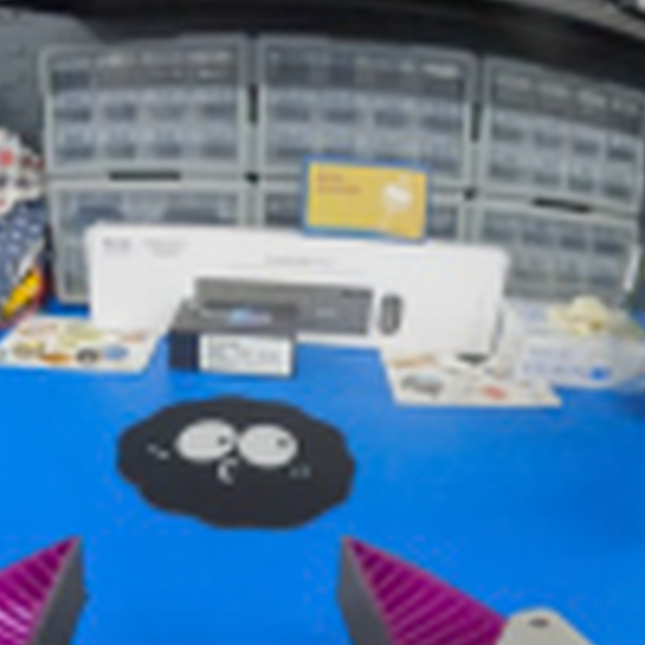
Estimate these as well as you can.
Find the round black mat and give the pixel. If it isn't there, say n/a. column 241, row 461
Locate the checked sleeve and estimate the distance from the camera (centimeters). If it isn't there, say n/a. n/a
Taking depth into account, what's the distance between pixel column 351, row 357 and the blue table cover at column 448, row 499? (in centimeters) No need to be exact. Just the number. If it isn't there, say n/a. 28
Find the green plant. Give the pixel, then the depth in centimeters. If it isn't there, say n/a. n/a
